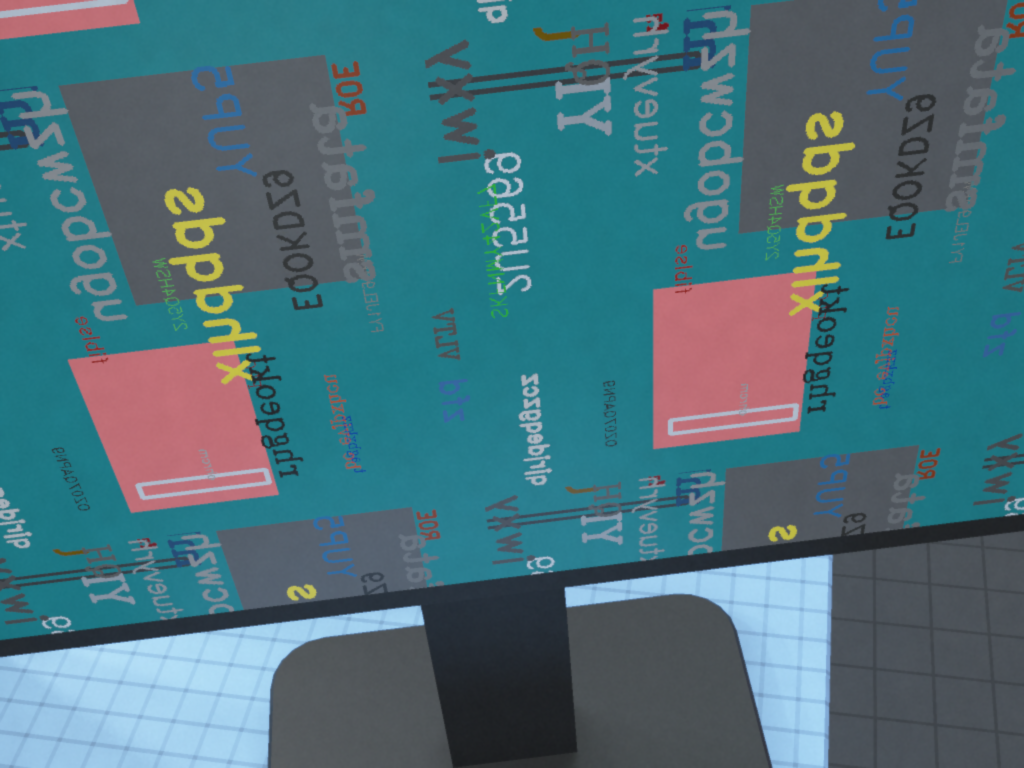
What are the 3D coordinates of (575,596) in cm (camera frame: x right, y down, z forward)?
(3.1, 10.4, 67.2)

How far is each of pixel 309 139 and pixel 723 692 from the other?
0.361 m

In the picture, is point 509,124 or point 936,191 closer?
point 509,124

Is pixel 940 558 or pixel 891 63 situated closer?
pixel 891 63

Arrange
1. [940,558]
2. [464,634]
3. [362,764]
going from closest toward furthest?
[464,634] < [362,764] < [940,558]

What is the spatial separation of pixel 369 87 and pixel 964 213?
0.176m

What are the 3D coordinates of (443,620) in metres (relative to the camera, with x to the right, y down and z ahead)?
(-0.026, 0.091, 0.523)

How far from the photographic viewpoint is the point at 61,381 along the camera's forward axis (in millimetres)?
406

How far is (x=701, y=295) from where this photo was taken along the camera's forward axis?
0.407 m

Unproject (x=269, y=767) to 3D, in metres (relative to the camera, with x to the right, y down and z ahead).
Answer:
(-0.108, 0.170, 0.606)

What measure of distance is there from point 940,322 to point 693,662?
256 mm

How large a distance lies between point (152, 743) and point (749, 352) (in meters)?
0.361

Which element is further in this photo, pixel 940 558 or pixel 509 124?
pixel 940 558

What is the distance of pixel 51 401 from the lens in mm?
412

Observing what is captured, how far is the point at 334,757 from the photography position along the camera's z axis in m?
0.606

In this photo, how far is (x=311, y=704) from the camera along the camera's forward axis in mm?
627

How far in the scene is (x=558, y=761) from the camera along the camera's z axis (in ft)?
1.958

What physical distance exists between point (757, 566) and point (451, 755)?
185 mm

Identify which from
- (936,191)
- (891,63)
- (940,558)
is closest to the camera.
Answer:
(891,63)

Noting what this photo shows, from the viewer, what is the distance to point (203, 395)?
416 mm

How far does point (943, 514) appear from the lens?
49.2cm

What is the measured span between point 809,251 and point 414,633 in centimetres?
32.5

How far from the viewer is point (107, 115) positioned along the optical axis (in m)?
0.346
